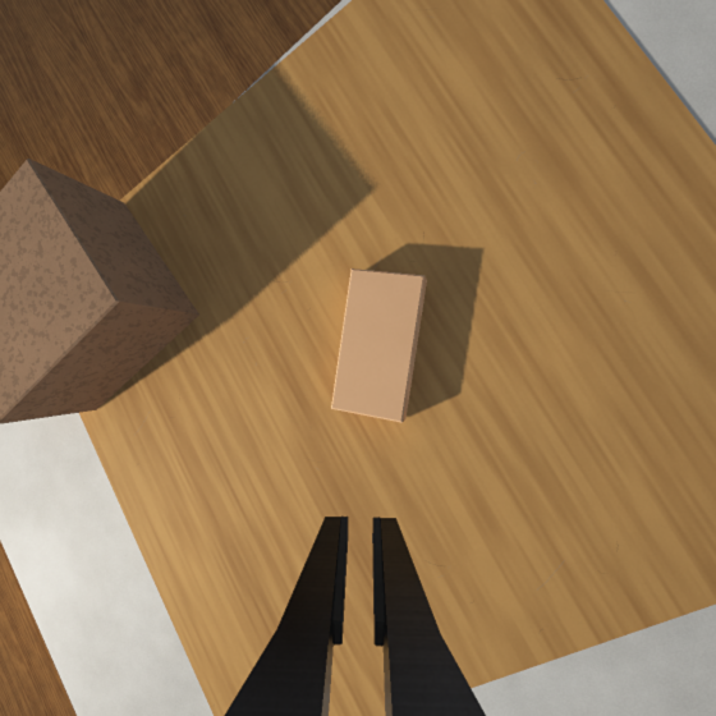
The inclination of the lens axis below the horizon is 75°.
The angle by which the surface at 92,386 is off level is 90°.
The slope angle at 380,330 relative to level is 0°.
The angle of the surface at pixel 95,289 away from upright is 90°.
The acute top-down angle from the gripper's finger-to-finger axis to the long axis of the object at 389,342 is 82°.
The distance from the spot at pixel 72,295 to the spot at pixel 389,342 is 14.5 cm.
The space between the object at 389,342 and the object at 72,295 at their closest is 9.0 cm.
